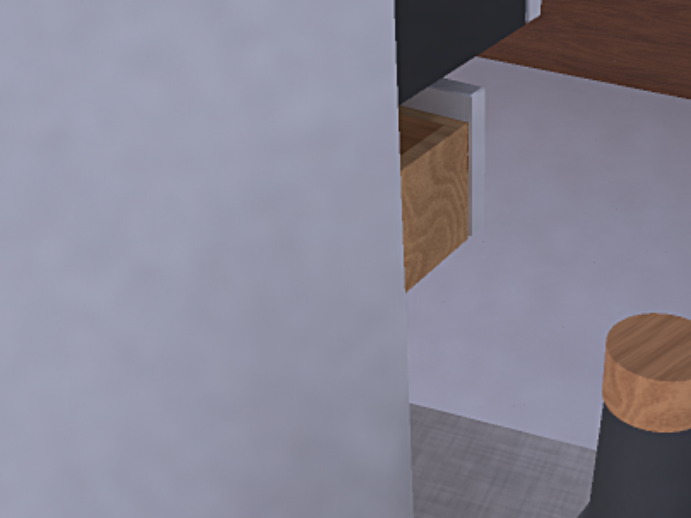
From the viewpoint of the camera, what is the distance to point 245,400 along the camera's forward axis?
0.364m

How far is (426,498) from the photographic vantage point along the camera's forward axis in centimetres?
64.9

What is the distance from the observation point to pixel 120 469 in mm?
322

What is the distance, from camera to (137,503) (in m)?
0.333

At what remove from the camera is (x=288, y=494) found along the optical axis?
1.324ft

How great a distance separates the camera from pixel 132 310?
306 mm

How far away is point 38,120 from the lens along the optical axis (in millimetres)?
261

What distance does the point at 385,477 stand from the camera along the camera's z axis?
1.530 feet
